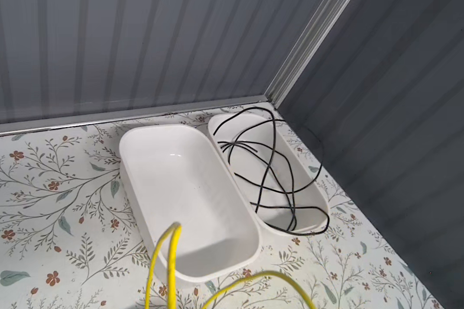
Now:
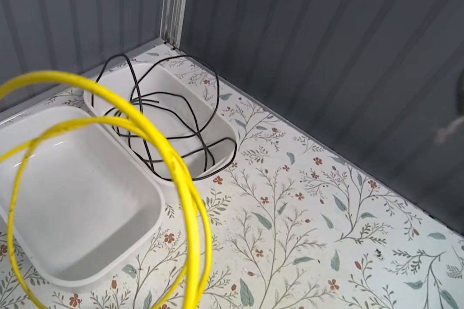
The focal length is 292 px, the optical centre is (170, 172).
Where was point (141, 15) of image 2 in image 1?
[259, 73]
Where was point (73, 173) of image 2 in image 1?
[178, 184]
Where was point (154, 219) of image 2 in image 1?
[248, 254]
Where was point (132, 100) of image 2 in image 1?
[237, 141]
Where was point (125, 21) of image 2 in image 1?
[246, 73]
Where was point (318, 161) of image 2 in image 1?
[388, 261]
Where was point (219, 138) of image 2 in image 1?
[308, 204]
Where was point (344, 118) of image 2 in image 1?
[421, 233]
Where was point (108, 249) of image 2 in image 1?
[197, 260]
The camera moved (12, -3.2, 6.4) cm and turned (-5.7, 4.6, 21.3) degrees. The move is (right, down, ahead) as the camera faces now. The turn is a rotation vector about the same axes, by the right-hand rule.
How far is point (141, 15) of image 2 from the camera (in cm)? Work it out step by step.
In image 1: (259, 73)
Lens distortion: small, but non-square pixels can throw off triangulation
Depth by eye ≈ 65.3 cm
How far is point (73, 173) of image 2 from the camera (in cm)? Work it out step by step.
In image 1: (178, 184)
Lens distortion: small
Corrected for the turn = (178, 184) rotated by (5.7, -4.6, -21.3) degrees = (154, 156)
Shift in x = 154 - 73 = 81 px
Pixels from centre = 154 - 170 = -16 px
Depth = (focal length × move right - pixels from centre × move ahead) / shift = (292 × 12 - (-16) × 6.4) / 81 = (3504 - (-102.4)) / 81 = 3606.4 / 81 = 44.5 cm
